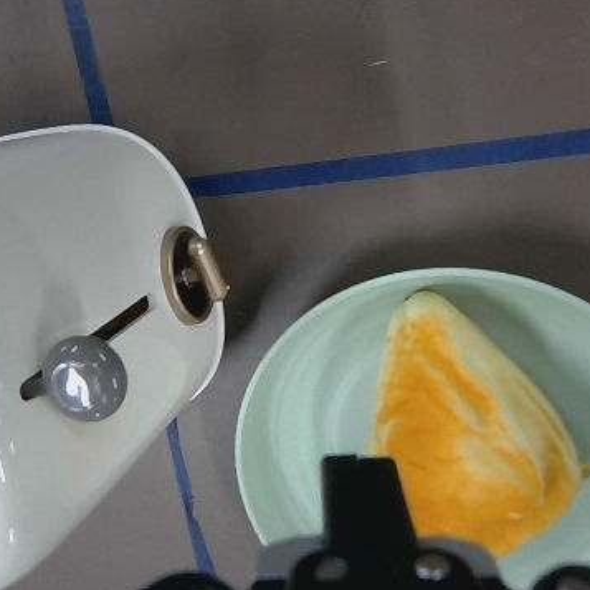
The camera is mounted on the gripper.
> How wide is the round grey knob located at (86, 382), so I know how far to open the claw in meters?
approximately 0.024 metres
